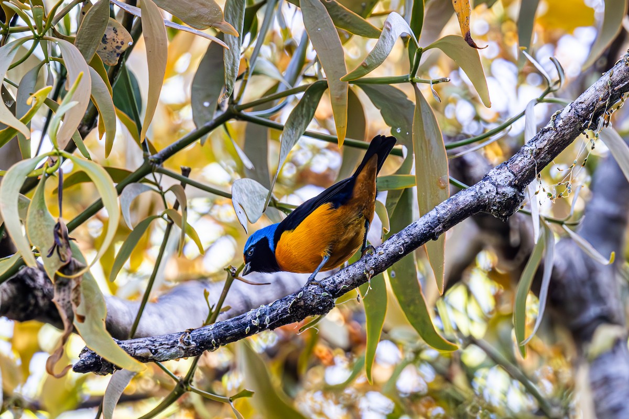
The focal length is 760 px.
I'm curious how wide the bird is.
4 centimetres
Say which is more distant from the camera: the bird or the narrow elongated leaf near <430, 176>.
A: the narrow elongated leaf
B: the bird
B: the bird
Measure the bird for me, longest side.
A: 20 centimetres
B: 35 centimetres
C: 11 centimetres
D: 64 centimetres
C: 11 centimetres
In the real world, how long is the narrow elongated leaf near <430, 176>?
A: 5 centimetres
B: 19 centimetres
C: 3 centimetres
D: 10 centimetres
D: 10 centimetres
